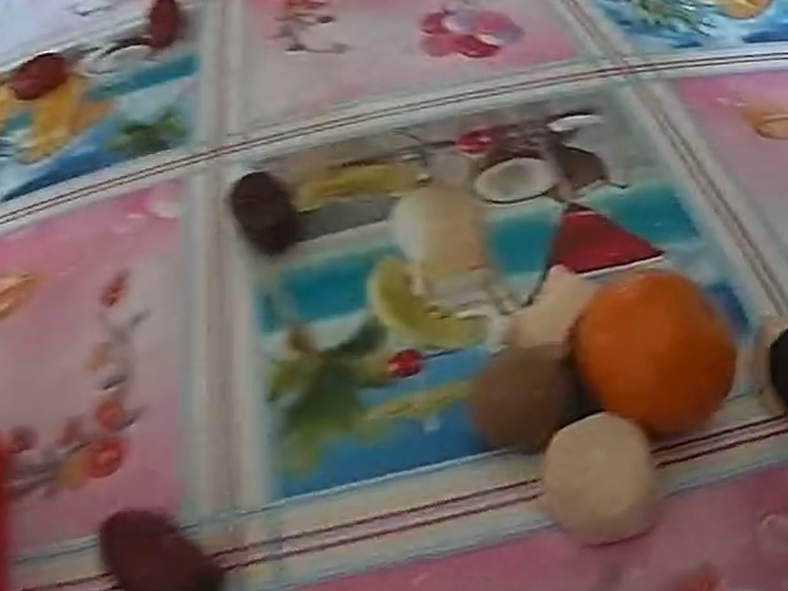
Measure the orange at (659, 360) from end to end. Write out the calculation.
Actual size ≈ 3.5 cm
Edges: (604, 285), (704, 421)
Apparent size = √((704 - 604)² + (421 - 285)²) = 169 px
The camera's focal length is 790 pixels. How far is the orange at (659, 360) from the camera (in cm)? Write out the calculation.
Depth = focal length × actual size / apparent size = 790 × 3.5 / 169 = 16.4 cm
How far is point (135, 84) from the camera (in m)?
0.291
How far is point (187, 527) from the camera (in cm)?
17.0
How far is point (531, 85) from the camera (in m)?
0.259
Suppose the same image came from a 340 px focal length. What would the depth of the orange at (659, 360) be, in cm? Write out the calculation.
Depth = focal length × actual size / apparent size = 340 × 3.5 / 169 = 7.0 cm
